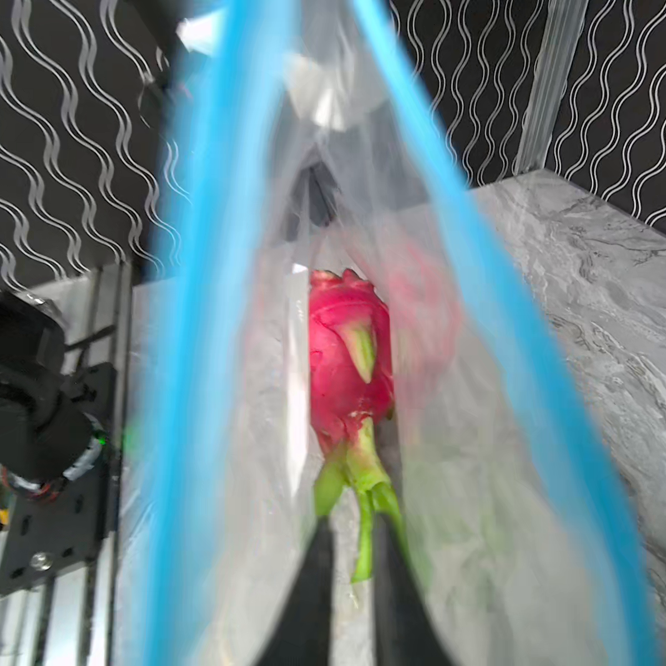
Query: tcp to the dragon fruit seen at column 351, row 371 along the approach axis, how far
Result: 0.16 metres.
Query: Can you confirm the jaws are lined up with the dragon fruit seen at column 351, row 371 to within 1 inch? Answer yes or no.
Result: No.
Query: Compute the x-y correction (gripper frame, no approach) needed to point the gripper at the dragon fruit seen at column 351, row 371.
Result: 0.01 metres left and 0.05 metres down.
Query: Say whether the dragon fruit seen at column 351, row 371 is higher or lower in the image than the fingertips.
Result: Higher.
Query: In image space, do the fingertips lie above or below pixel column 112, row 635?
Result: Above.
